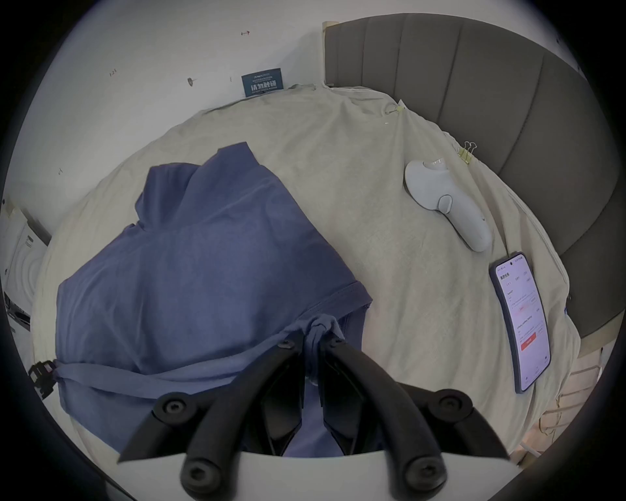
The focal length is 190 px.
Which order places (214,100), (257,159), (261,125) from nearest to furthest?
(257,159), (261,125), (214,100)

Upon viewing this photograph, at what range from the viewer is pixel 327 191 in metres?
0.195

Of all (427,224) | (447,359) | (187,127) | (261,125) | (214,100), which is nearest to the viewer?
(447,359)

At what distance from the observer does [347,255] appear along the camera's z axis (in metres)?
0.159

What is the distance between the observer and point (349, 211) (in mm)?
181

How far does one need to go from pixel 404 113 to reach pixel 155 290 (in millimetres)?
502

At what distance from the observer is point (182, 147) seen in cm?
33.1

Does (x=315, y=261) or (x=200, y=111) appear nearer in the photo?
(x=315, y=261)

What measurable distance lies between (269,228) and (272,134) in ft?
0.702

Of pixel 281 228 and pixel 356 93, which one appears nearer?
pixel 281 228

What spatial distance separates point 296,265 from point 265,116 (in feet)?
1.284

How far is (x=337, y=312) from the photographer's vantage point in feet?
0.409

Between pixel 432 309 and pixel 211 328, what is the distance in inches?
7.52

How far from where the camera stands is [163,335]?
5.11 inches

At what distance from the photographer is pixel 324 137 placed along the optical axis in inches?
10.04

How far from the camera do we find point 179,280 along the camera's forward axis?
0.154 meters

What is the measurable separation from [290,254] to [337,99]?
42.6 centimetres

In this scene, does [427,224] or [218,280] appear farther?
[427,224]

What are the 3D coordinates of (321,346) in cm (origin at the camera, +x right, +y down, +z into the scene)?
(0.4, 4.6, 8.3)

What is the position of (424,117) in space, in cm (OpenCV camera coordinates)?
(22.9, -27.4, 27.1)

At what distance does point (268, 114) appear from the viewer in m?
0.352

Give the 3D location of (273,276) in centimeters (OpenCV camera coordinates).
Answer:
(-3.3, 2.1, 15.0)

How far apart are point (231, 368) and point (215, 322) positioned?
4.2 centimetres
